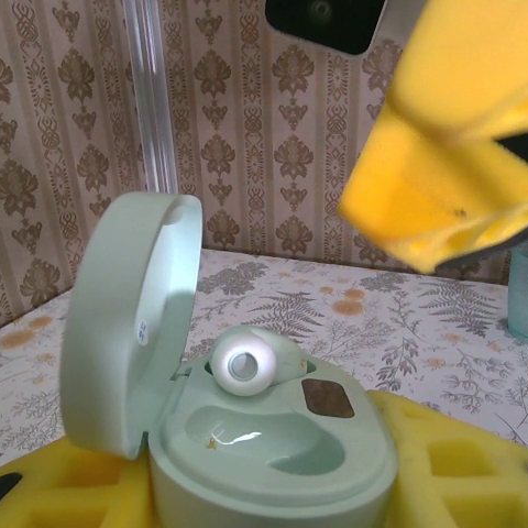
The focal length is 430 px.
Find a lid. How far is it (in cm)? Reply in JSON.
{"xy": [130, 319], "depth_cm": 4.9}
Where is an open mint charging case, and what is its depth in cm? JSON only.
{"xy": [273, 439], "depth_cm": 7.0}
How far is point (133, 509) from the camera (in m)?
0.054
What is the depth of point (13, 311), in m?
0.571
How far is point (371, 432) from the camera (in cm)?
6.7
